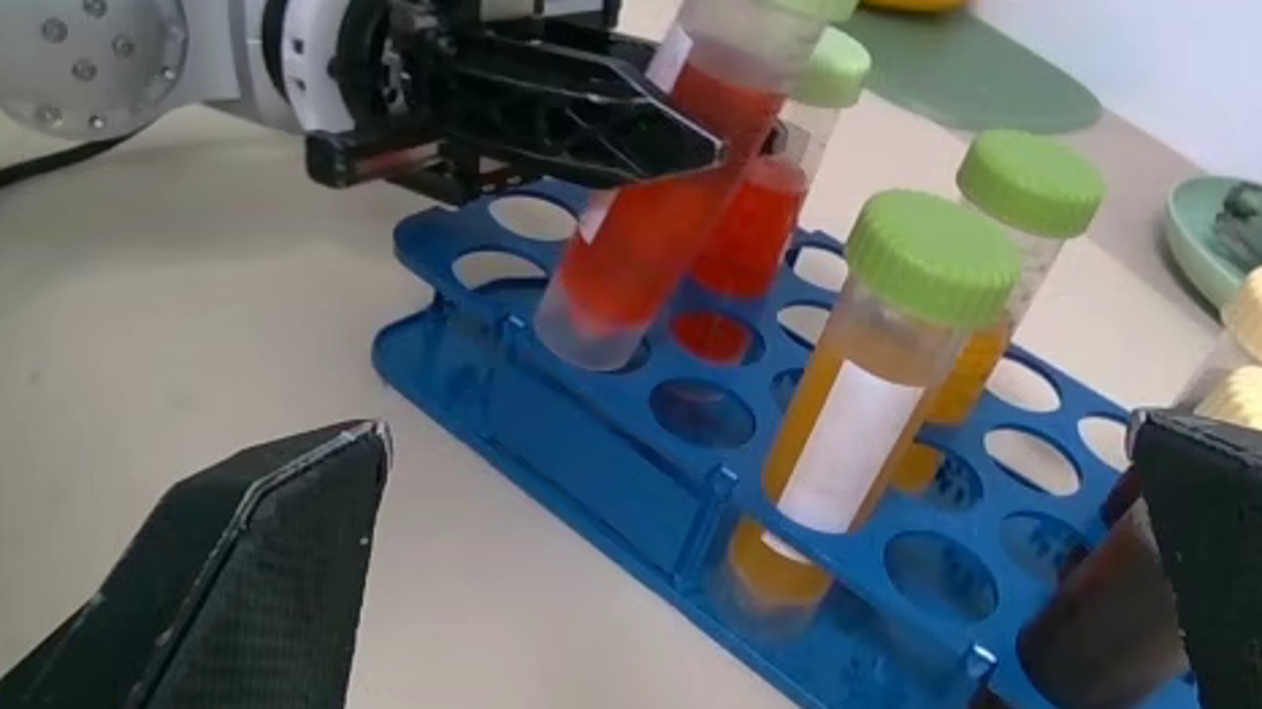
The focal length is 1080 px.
### Judging by the image, how wide do you think the green cap near (x=924, y=253) is? Round it.
About 0.03 m.

### What is the depth value of the green cap near (x=924, y=253)? Round it.
About 0.20 m.

